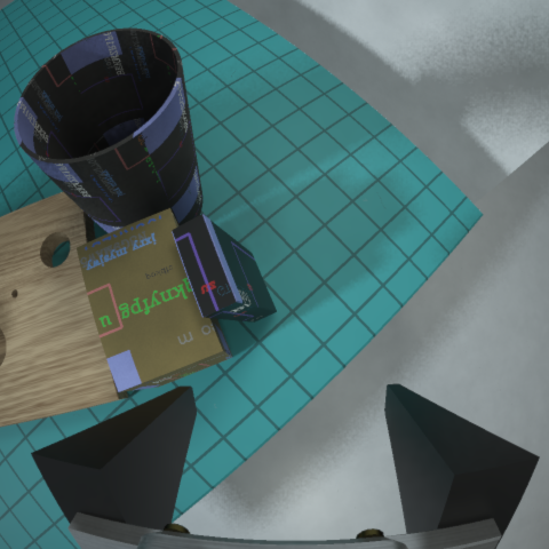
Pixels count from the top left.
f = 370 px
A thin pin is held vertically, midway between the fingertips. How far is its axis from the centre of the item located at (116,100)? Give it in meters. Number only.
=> 0.152
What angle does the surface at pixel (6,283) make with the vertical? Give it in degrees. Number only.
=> 90
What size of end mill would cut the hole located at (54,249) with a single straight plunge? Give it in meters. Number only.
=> 0.025
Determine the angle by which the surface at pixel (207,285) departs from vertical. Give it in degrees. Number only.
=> 74
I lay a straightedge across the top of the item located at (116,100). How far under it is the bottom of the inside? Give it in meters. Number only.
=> 0.119
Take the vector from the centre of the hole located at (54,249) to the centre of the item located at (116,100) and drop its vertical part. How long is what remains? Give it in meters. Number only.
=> 0.076
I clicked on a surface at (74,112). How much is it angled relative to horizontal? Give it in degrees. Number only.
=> 88
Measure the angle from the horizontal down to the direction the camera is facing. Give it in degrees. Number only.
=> 75
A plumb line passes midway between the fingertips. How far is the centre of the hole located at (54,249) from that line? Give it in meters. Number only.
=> 0.172
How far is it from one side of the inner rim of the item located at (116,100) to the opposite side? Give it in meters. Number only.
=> 0.078
